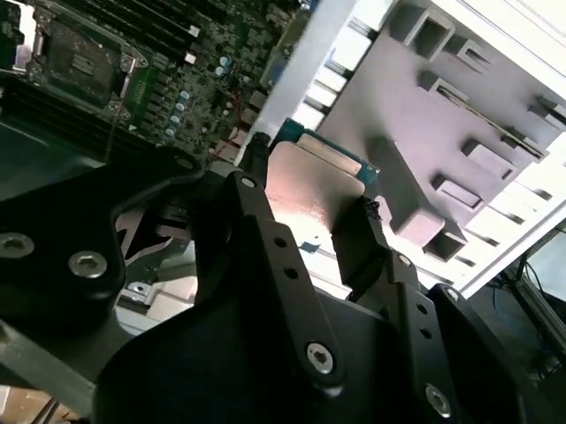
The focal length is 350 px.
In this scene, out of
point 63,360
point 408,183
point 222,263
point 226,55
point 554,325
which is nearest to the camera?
point 63,360

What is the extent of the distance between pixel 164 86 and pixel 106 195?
0.904 ft

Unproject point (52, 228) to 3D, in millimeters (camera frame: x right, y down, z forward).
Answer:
(-44, 3, 67)

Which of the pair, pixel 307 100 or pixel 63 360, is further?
pixel 307 100

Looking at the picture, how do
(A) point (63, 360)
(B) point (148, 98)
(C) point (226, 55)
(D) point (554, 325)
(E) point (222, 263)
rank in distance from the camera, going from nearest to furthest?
(A) point (63, 360), (E) point (222, 263), (C) point (226, 55), (B) point (148, 98), (D) point (554, 325)

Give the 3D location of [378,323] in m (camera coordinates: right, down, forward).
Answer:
(0.024, 0.028, 0.088)

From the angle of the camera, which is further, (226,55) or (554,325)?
(554,325)

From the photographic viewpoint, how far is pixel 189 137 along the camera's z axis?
35.2 centimetres

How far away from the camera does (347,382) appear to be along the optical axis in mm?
66

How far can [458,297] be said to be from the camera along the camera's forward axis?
111 millimetres

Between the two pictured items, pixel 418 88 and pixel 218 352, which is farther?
pixel 418 88

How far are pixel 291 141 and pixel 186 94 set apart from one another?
22.3 cm

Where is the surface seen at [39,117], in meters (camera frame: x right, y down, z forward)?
(-0.238, -0.092, 0.341)

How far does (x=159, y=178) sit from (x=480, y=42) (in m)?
0.333

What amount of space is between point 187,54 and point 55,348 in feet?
0.935

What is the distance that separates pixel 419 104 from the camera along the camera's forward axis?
1.123 ft

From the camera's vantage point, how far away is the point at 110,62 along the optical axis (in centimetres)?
31.3

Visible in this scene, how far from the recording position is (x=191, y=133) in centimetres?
35.0

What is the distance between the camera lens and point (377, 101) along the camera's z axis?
34.2cm

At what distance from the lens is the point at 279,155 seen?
137mm

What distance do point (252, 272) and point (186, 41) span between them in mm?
283

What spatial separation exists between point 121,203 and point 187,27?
267 mm

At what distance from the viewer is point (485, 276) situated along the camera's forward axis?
18.62 inches
